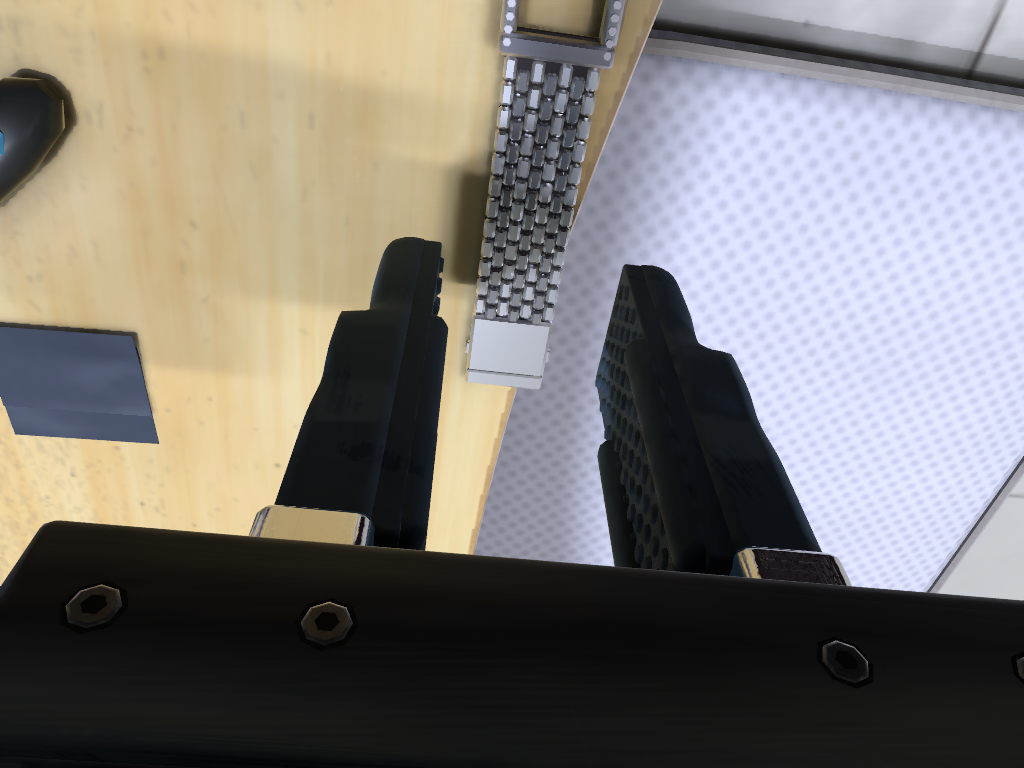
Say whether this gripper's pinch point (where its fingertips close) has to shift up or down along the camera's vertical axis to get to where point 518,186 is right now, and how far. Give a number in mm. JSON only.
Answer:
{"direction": "up", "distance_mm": 27}

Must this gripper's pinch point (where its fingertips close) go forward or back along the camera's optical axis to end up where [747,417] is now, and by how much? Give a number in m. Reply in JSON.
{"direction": "back", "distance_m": 0.044}

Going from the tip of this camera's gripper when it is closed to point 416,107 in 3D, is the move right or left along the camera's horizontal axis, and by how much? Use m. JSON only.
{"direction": "left", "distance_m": 0.022}

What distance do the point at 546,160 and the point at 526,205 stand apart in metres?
0.010

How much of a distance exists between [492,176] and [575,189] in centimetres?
1.8

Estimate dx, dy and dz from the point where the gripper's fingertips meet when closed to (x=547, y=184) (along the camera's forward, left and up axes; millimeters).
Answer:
(7, -5, 28)

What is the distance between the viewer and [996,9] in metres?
0.395

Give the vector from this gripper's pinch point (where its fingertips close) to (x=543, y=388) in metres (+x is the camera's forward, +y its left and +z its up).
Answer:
(0.311, -0.017, -0.017)

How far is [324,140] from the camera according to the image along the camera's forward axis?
15.6 centimetres

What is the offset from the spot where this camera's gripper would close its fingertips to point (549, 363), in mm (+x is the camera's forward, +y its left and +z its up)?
(301, -20, -2)

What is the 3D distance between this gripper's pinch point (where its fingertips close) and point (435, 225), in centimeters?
3.2

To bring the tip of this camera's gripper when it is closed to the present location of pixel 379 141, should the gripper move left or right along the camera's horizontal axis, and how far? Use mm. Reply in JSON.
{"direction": "left", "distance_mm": 30}

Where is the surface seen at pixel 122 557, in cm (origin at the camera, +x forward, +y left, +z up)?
(6.3, 3.2, -1.4)

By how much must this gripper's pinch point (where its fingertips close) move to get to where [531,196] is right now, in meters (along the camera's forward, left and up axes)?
(0.008, -0.002, 0.026)

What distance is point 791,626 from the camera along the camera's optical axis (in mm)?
66

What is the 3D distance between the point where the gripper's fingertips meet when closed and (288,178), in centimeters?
5.8

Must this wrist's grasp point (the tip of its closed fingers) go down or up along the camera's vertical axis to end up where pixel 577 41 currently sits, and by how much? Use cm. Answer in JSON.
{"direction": "up", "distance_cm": 5.0}

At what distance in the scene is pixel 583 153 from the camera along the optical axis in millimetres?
156

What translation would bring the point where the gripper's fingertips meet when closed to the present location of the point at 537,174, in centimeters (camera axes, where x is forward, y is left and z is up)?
(0.5, -0.3, 3.0)
